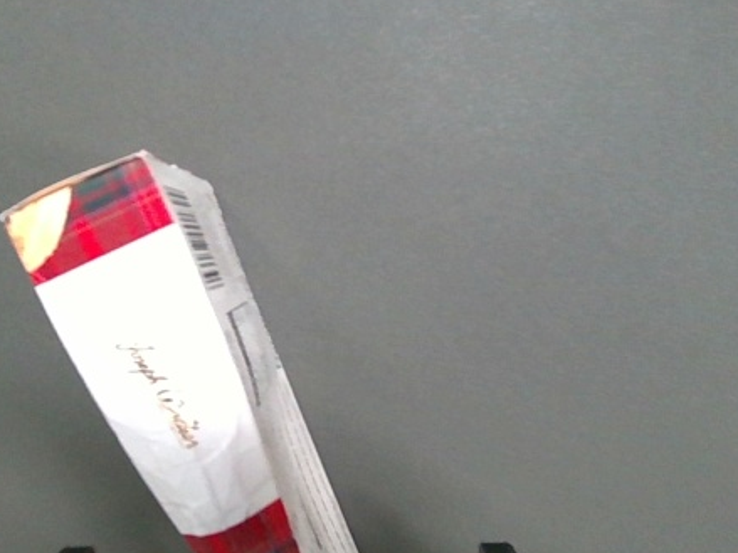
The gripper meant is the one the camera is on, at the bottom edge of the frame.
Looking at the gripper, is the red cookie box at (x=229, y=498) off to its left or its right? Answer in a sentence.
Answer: To reach the red cookie box at (x=229, y=498), the hand has to go left.
